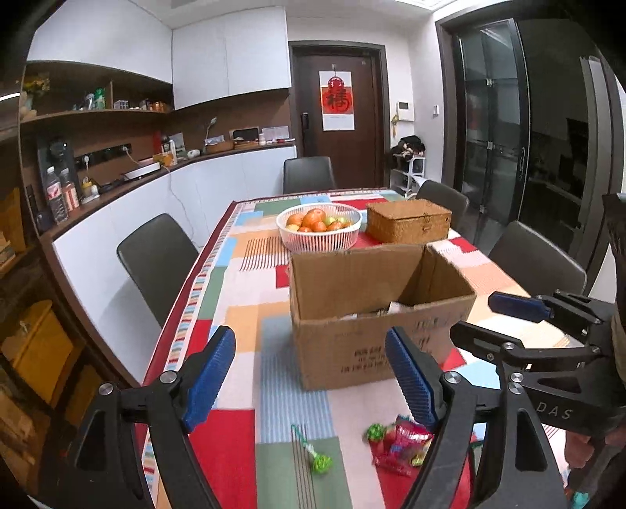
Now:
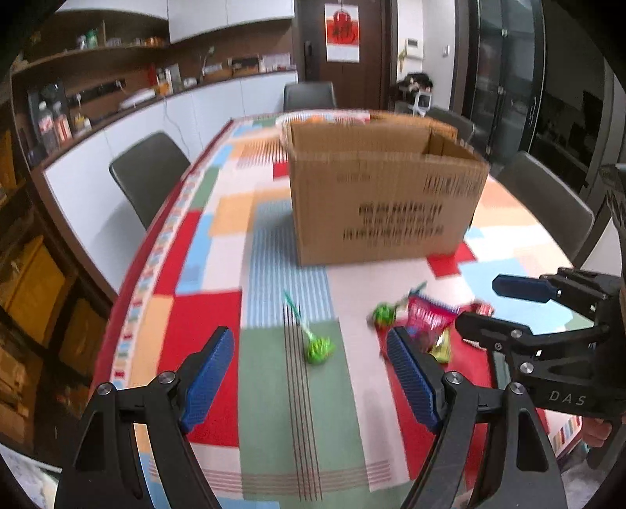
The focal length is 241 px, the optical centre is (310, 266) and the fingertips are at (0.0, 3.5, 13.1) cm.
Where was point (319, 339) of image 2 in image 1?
[321, 455]
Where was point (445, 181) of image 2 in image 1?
[432, 320]
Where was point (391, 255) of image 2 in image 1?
[383, 377]
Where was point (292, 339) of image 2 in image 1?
[299, 453]
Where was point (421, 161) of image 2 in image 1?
[410, 310]
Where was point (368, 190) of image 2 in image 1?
[362, 340]
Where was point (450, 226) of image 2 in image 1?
[438, 348]
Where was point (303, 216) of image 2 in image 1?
[306, 360]
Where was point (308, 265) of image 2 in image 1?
[312, 389]
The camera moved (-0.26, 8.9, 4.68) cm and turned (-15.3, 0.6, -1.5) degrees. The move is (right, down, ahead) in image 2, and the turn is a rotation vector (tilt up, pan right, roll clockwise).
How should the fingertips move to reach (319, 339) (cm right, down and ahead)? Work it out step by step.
Match in image 1: (321, 455)
Lens distortion: too large to triangulate
Depth ≈ 22.1 cm
Right of the camera ≈ 0.9 cm
Down from the camera ≈ 6.9 cm
From the fingertips = (right, down, depth) − fingertips = (0.9, 6.9, 22.1) − (0.0, 3.5, 13.1) = (0.9, 3.4, 9.0) cm
Between the fingers? no
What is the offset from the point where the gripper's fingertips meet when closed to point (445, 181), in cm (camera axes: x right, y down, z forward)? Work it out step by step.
Match in image 1: (432, 320)
Lens distortion: too large to triangulate
Depth ≈ 21.7 cm
Right of the camera ≈ 14.5 cm
Down from the camera ≈ -9.1 cm
From the fingertips = (right, down, depth) − fingertips = (14.5, -9.1, 21.7) − (0.0, 3.5, 13.1) = (14.5, -12.6, 8.6) cm
Between the fingers? no
